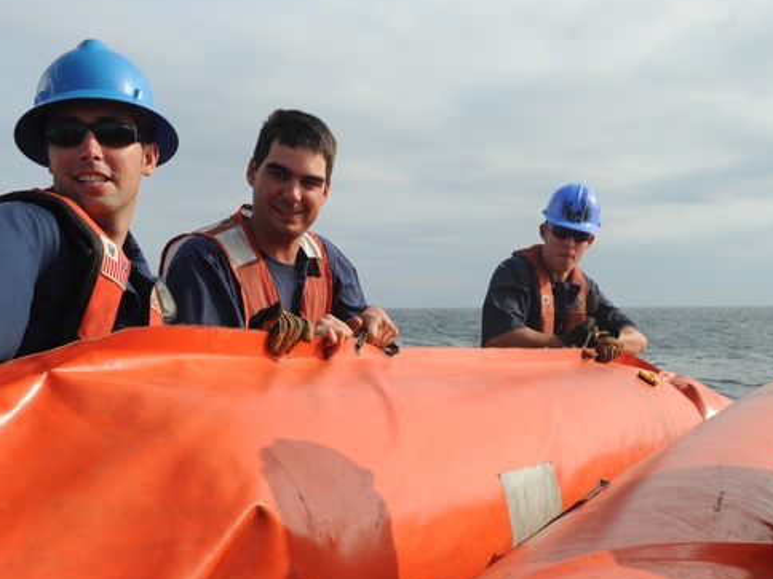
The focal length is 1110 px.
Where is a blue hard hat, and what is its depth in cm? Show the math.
Location: (91, 85)
Endpoints: (35, 99), (150, 94)
Size in the image = √((150 - 35)² + (99 - 94)²) = 115 px
Physical size ≈ 22.0 cm
Depth = focal length × physical size / size in the image = 1110 × 22.0 / 115 = 212.3 cm
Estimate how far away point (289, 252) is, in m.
2.872
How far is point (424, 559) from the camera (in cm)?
164.1
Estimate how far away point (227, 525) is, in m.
1.363
